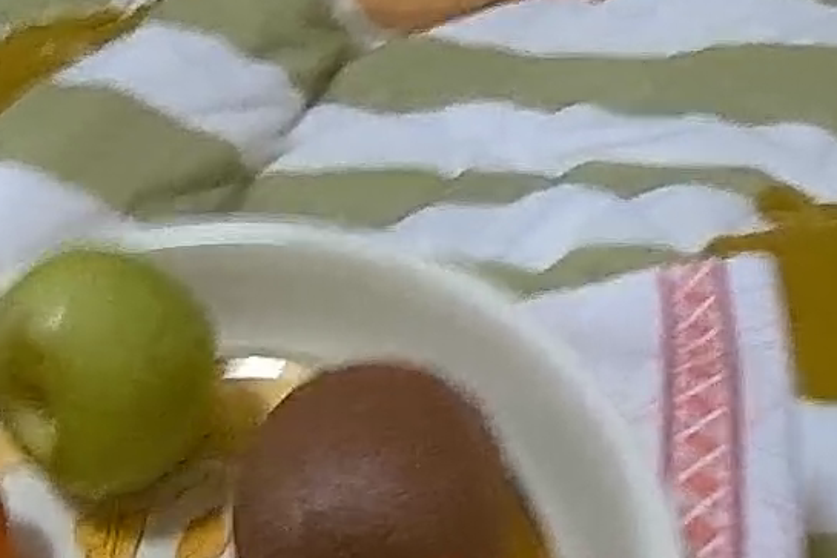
The Euclidean distance from the green apple @ (x=102, y=358) to the kiwi @ (x=375, y=491) measures 6 centimeters.
The green apple @ (x=102, y=358) is roughly 5 centimeters across.
The kiwi has a depth from the camera of 20 centimeters.
